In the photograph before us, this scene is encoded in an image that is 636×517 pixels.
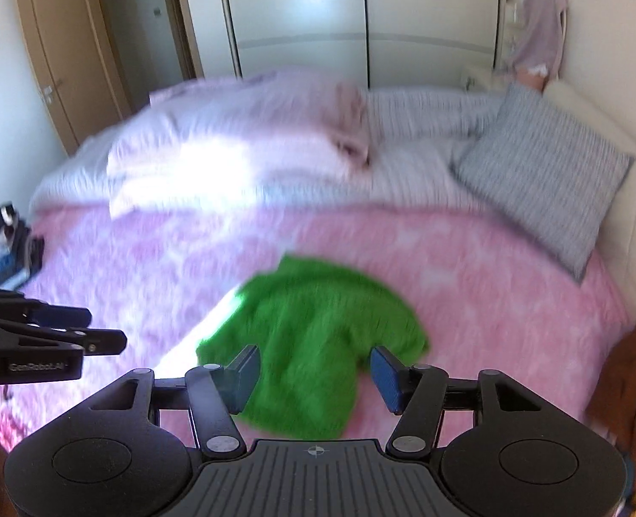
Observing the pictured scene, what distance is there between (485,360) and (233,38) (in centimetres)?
223.6

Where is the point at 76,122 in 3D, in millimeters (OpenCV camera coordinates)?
(-1571, -919, 1469)

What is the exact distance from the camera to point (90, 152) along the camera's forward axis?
997mm

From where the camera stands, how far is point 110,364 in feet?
1.785

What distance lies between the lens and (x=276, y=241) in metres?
0.738

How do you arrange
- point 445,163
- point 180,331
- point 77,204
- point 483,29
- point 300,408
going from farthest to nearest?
point 483,29 → point 77,204 → point 445,163 → point 180,331 → point 300,408

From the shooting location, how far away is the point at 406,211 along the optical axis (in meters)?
0.753

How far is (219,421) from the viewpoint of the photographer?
0.064 meters

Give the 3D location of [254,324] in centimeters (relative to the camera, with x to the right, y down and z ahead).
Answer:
(-11.6, 12.0, 55.7)

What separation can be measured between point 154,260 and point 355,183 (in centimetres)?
55.0

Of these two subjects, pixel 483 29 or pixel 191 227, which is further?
pixel 483 29

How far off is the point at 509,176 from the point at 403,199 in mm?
280

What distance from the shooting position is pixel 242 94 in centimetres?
79.2

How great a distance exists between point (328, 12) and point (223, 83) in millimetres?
1223

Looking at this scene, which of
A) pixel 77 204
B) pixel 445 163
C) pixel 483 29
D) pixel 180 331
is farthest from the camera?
pixel 483 29

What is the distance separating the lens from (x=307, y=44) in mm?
1725

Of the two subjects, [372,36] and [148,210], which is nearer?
[148,210]

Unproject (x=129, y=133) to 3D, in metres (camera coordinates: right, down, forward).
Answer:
(-0.543, -0.371, 0.744)

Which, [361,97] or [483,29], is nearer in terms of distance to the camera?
[361,97]

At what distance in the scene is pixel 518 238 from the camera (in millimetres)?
650

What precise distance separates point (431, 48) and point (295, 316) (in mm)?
2030

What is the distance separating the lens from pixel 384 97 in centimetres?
95.4

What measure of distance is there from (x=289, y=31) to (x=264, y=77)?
1.152 m
